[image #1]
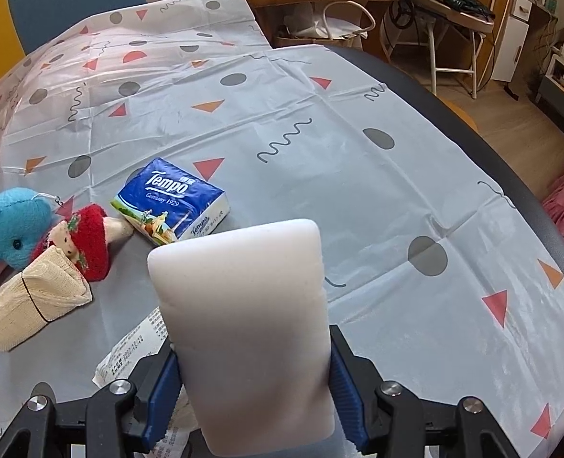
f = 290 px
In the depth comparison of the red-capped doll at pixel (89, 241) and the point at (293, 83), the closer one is the red-capped doll at pixel (89, 241).
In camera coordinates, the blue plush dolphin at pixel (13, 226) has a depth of 0.157 meters.
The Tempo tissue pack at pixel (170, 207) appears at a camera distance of 0.181 meters.
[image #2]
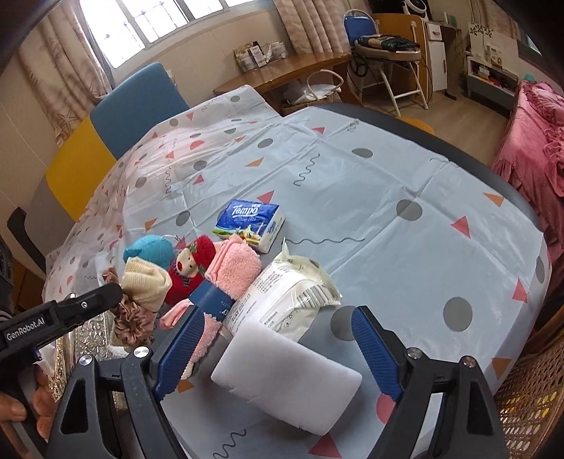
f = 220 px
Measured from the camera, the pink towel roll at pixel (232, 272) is 0.197 meters away.
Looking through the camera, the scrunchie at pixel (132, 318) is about 0.152 meters away.
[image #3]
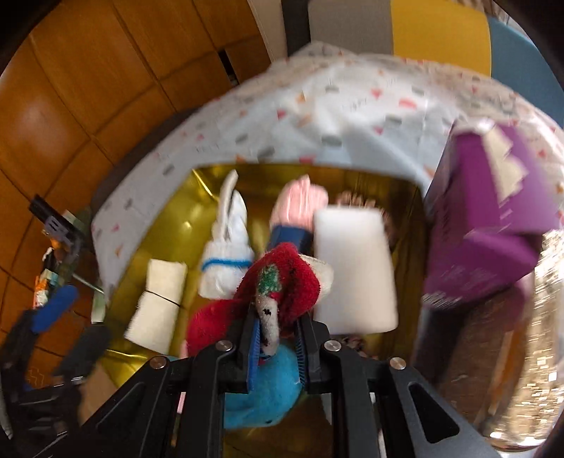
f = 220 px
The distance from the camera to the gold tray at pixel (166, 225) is 0.252 meters.
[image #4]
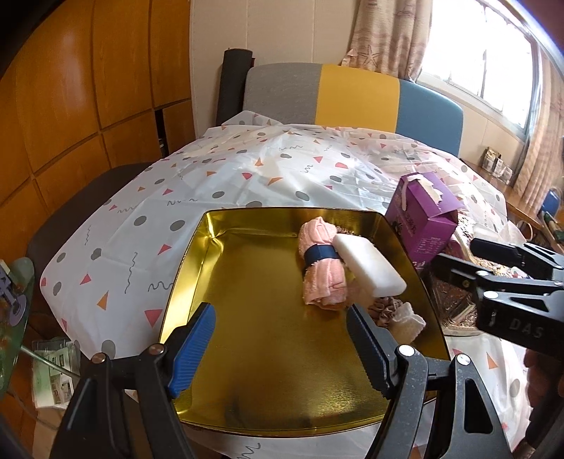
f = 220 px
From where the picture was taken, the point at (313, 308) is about 0.251 meters away.
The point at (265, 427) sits 0.150 meters from the camera.
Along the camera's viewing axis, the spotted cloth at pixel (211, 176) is 0.477 meters out.
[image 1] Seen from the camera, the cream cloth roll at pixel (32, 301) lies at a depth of 0.146 meters.
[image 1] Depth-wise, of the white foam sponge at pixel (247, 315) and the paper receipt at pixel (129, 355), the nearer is the white foam sponge.
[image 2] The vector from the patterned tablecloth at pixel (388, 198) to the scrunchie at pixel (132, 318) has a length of 0.288 meters.
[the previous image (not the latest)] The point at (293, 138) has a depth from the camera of 0.306 meters.
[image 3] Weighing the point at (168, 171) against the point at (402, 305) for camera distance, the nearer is the point at (402, 305).
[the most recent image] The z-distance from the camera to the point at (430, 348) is 0.174 meters.
